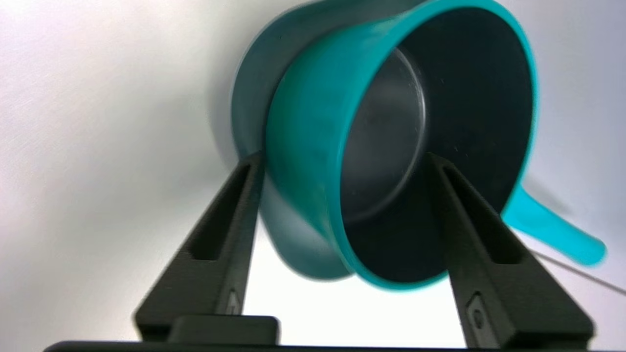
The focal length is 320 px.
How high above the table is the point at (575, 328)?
Its height is 0.133 m.
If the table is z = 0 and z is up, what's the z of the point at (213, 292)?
It's 0.086 m up.
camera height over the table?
The camera is at 0.149 m.
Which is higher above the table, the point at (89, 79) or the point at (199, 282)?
The point at (199, 282) is higher.
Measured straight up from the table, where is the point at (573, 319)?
It's 0.131 m up.
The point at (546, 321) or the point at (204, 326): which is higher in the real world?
It's the point at (546, 321).
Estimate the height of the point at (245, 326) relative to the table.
It's 0.100 m up.
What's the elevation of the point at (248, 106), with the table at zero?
It's 0.000 m up.
